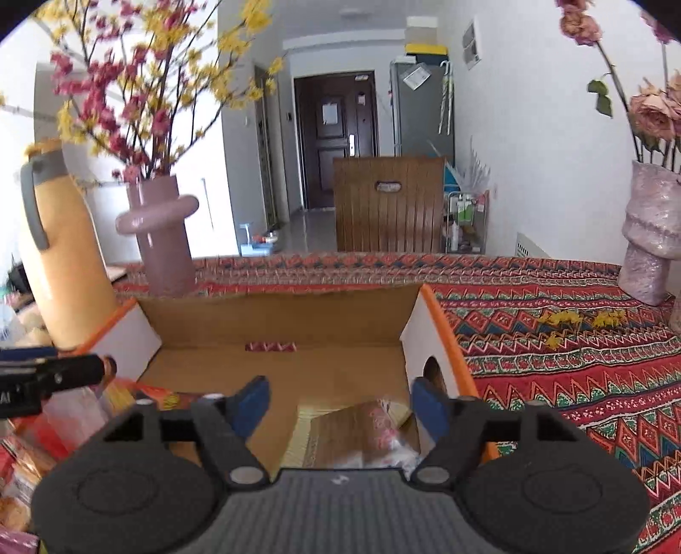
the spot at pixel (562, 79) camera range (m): 0.665
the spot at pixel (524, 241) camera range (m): 1.219
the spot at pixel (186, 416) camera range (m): 0.079
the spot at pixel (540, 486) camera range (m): 0.045
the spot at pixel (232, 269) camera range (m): 0.568
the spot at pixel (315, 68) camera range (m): 3.420
